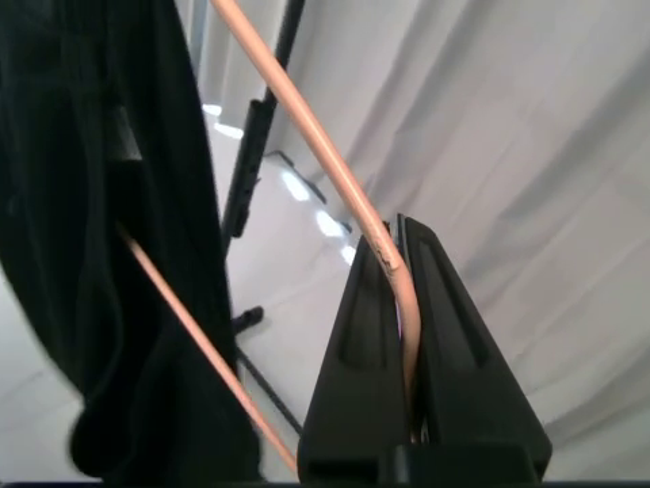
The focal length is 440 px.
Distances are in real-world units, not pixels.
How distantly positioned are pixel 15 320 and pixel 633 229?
146.1cm

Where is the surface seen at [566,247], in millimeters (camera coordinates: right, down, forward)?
(635, 9, 1107)

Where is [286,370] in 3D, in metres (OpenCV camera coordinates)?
(-0.103, 0.347, 1.216)

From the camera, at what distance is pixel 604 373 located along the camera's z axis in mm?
1077

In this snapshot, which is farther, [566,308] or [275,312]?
[275,312]

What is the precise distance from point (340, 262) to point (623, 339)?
34.28 inches

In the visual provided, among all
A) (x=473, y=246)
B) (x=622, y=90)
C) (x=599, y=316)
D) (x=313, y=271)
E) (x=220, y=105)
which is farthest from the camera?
(x=220, y=105)

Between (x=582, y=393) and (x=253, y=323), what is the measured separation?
0.914 m

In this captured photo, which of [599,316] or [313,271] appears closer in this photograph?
[599,316]

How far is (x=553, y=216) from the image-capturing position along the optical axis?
1.103 meters

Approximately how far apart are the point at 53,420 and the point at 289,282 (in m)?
0.692

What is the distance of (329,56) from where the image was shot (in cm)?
144.4

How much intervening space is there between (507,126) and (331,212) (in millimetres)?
718

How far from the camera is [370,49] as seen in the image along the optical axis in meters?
1.317

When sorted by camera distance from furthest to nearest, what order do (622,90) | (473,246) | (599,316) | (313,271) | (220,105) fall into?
(220,105) > (313,271) > (473,246) > (599,316) > (622,90)

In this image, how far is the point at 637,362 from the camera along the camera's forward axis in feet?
3.260

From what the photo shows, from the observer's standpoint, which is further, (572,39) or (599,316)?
(599,316)

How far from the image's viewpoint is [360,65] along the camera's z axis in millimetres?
1368

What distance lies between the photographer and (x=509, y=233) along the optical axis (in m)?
1.184

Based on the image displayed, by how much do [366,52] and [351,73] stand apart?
0.097 meters

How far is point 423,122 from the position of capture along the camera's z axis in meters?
1.285

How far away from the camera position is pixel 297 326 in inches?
52.00

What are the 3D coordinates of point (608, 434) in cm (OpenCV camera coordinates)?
(70.7, 47.5, 103.6)
